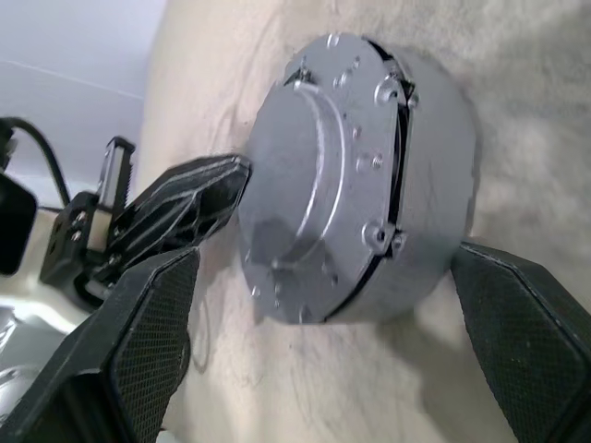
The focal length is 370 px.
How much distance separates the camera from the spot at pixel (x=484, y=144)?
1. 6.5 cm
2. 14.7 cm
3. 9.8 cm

3

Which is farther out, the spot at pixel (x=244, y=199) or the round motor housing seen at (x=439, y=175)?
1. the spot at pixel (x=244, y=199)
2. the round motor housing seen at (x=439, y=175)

1

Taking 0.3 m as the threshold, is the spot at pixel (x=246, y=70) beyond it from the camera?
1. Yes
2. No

2

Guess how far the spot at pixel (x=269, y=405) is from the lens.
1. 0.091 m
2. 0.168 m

2

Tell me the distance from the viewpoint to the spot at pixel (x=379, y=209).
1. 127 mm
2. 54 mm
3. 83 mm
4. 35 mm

3

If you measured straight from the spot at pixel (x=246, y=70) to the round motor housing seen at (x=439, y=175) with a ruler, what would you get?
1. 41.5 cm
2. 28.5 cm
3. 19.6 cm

3

